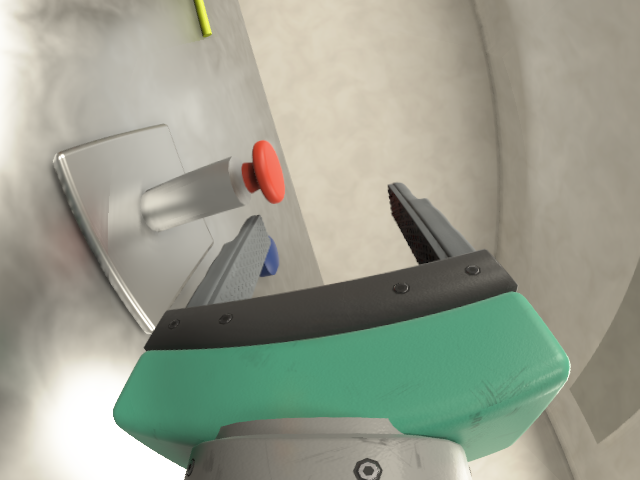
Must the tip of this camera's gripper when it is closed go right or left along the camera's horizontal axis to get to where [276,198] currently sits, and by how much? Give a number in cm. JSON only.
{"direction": "left", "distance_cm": 3.2}

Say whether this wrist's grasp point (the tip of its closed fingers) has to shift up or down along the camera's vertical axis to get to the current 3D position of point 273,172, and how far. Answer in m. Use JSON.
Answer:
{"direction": "up", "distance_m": 0.026}

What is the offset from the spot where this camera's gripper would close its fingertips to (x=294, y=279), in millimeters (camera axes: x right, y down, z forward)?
(-63, 109, 433)

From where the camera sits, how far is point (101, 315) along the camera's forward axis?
0.126 metres

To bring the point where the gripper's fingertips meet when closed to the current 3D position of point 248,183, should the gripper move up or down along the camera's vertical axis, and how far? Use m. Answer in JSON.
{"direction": "up", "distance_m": 0.019}

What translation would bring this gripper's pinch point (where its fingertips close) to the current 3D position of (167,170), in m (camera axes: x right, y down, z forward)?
(-0.142, -0.045, 0.027)

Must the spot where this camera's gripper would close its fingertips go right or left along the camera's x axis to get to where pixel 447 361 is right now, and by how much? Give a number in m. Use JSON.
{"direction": "right", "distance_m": 0.020}

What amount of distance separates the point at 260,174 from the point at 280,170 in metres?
0.036

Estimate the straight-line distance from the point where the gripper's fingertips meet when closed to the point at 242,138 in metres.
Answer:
0.355

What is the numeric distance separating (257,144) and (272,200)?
0.037 meters

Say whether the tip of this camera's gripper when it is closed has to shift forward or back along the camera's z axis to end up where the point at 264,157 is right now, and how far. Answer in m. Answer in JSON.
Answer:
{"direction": "back", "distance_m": 0.030}

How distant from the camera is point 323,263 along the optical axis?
382.5 cm

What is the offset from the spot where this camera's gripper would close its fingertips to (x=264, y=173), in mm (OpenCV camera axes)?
(-37, -22, -31)

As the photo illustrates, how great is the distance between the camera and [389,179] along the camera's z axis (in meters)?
3.232

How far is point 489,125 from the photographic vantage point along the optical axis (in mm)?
2813

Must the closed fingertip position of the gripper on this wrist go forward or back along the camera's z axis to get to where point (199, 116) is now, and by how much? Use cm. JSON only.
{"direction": "forward", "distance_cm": 12.1}

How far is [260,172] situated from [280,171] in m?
0.035

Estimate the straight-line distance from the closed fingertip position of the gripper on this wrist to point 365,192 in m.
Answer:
3.240

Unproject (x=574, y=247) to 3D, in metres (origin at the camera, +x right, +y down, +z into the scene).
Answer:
(2.549, 0.075, 1.852)

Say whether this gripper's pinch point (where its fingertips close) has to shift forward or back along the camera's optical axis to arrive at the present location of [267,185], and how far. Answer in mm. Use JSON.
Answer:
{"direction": "back", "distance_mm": 27}
